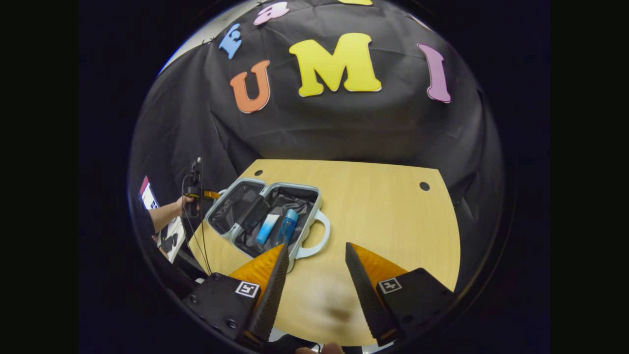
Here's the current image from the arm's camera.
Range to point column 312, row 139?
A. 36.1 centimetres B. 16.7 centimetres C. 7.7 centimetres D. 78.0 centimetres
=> D
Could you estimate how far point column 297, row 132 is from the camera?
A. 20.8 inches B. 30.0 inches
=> B
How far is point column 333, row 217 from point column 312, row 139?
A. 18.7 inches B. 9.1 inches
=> A
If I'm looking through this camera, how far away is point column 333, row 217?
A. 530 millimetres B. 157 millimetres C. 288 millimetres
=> A
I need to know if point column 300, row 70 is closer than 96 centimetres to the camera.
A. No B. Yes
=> B
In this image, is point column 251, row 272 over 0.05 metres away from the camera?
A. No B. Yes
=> B
